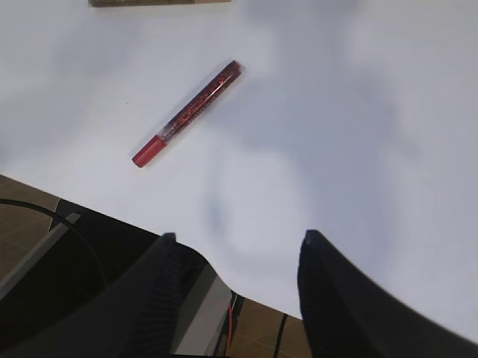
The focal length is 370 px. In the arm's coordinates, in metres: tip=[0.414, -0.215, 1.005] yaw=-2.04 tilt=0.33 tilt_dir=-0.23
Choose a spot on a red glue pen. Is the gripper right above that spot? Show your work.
Red glue pen: at (191, 112)
Spot straight below the gripper: (252, 168)
Offset right in the image ~ -0.054 m
Offset up in the image ~ 0.052 m
Image right, in the arm's axes = (cos(yaw), sin(yaw)) = (cos(-2.04), sin(-2.04)) = (-0.452, -0.892)
Image up, in the arm's axes = (-sin(yaw), cos(yaw)) = (0.892, -0.452)
Move = offset right * image right + offset up * image up = -0.054 * (-0.452, -0.892) + 0.052 * (0.892, -0.452) = (0.071, 0.025) m
New position = tip + move = (0.414, -0.215) + (0.071, 0.025) = (0.485, -0.190) m
Distance to move = sqrt(0.071**2 + 0.025**2) = 0.075 m
Lined up (within 0.02 m)? 0.075 >= 0.02, so no
